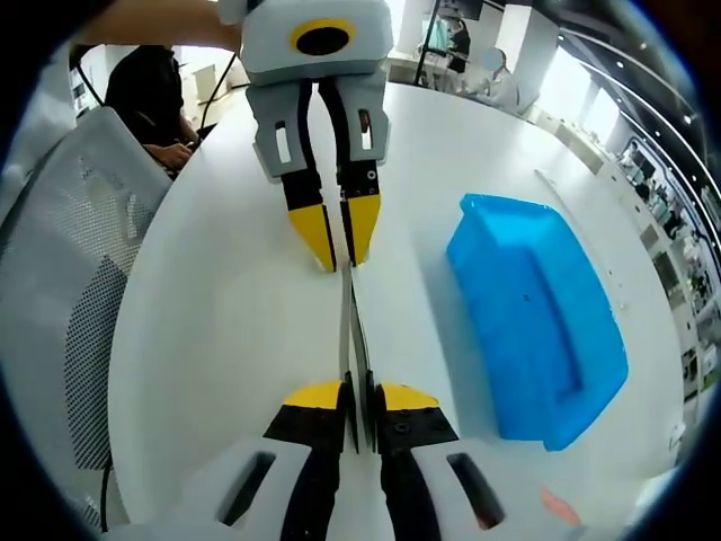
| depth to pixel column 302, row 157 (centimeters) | 12.0 |
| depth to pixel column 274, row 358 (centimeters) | 12.5 |
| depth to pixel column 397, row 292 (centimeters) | 15.8 |
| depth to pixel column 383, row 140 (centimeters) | 12.5 |
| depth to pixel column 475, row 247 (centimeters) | 14.1 |
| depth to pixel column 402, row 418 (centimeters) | 7.2 |
